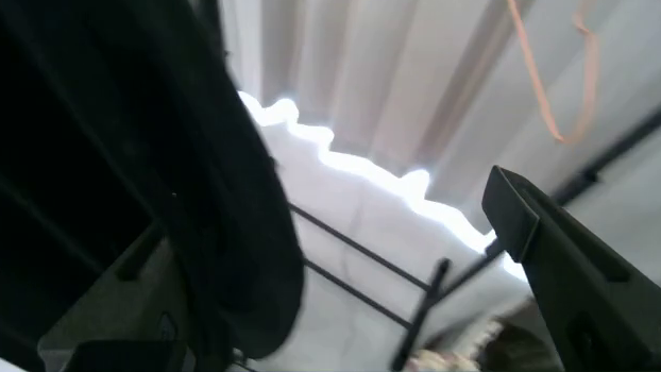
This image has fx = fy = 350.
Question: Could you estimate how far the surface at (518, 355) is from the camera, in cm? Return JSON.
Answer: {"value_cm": 94.4}

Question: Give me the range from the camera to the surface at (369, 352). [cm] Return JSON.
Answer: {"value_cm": 99.7}

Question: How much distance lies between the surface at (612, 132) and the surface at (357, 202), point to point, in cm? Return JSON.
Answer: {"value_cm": 76.4}

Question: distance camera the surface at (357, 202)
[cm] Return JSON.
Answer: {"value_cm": 126.7}

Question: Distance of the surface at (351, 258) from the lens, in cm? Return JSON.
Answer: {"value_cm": 114.6}

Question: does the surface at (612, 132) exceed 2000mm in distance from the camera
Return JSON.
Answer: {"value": false}

